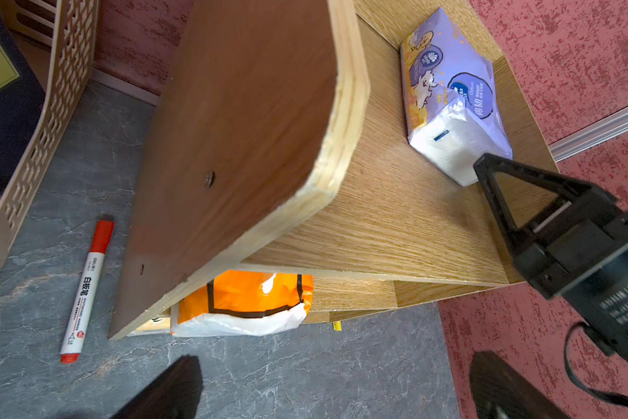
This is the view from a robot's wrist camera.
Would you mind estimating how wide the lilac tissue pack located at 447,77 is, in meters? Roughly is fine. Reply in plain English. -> The breadth of the lilac tissue pack located at 447,77 is about 0.09 meters.
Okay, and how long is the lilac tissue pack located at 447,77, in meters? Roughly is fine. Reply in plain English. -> The span of the lilac tissue pack located at 447,77 along its longest direction is 0.17 meters.
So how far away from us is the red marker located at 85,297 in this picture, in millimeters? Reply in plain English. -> Seen from the camera, the red marker located at 85,297 lies at a depth of 309 millimeters.
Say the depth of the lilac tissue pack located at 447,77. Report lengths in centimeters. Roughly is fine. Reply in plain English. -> The lilac tissue pack located at 447,77 has a depth from the camera of 26 centimeters.
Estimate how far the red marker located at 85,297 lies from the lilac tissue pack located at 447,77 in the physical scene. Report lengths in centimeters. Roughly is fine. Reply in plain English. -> The straight-line distance between the lilac tissue pack located at 447,77 and the red marker located at 85,297 is 43 centimeters.
